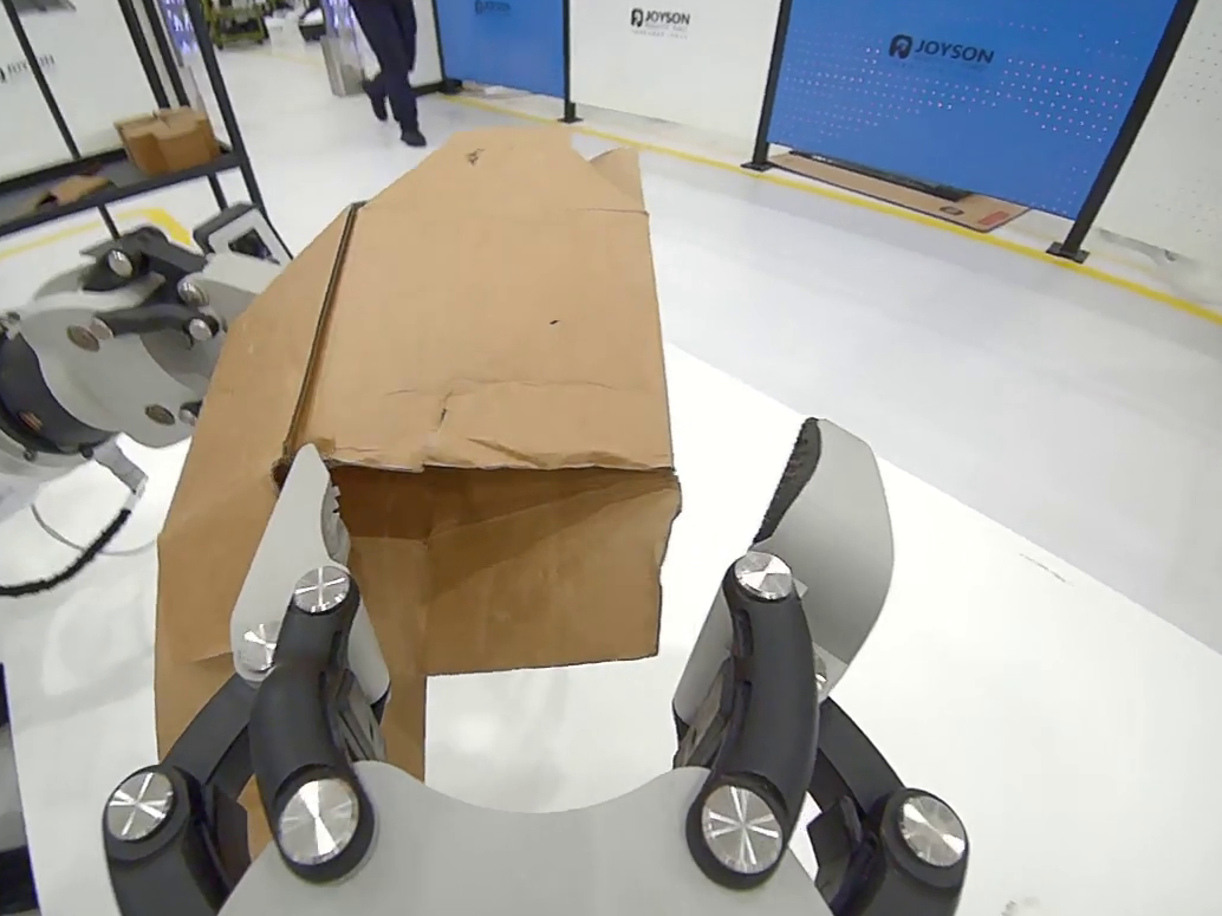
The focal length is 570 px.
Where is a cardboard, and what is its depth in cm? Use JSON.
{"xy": [979, 212], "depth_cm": 234.6}
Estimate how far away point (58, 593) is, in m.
0.39
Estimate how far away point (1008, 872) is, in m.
0.25
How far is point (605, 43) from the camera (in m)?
2.95
